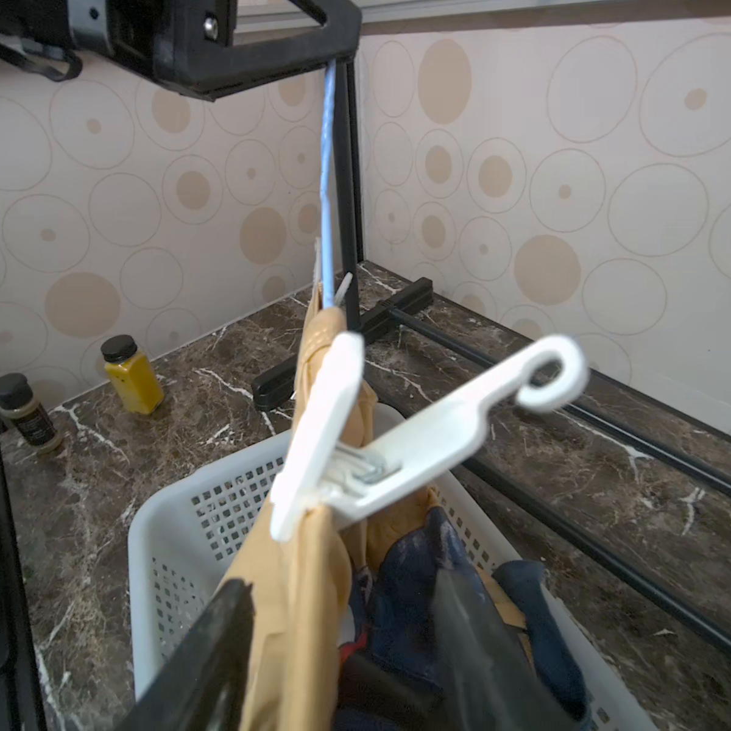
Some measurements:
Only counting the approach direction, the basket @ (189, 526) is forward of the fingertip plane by 21.1cm.
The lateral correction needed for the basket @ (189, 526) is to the left.
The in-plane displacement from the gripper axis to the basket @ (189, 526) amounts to 14.6cm to the left and 20.7cm down.
